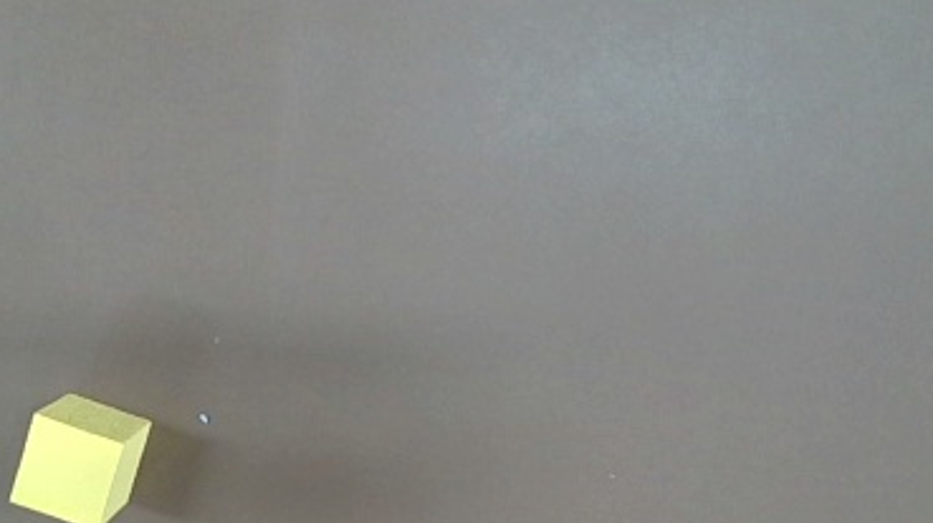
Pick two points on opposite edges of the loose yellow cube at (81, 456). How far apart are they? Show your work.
Physical size ≈ 7.9 cm
Opposite edges: (61, 518), (99, 403)
Apparent size = sqrt((99 - 61)^2 + (518 - 403)^2) = 121 px
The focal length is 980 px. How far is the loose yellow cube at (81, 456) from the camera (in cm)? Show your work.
Distance = focal length * physical size / apparent size = 980 * 7.9 / 121 = 64.0 cm
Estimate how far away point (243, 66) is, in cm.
62.9
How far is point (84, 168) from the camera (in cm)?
64.3
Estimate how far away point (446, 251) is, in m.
0.645
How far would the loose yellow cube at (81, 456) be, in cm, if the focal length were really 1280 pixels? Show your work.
Distance = focal length * physical size / apparent size = 1280 * 7.9 / 121 = 83.6 cm
